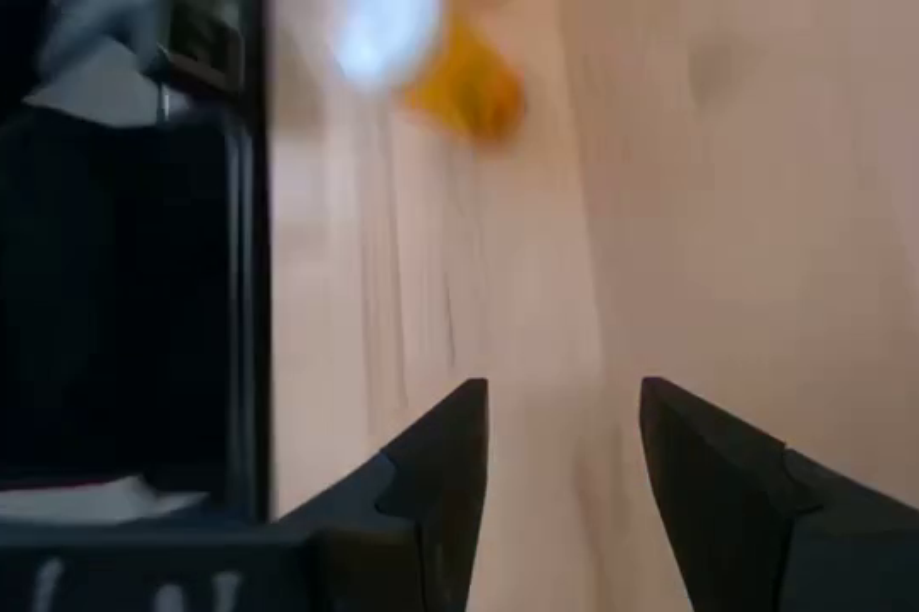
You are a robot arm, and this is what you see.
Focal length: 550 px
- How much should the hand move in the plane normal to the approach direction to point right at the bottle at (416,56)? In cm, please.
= 4 to the left, then 7 up
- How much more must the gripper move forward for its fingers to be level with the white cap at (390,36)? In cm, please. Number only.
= 11
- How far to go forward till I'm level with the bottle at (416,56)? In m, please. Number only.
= 0.10
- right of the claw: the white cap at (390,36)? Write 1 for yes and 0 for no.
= 0
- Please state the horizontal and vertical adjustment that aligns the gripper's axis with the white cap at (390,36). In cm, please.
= 5 to the left, then 8 up
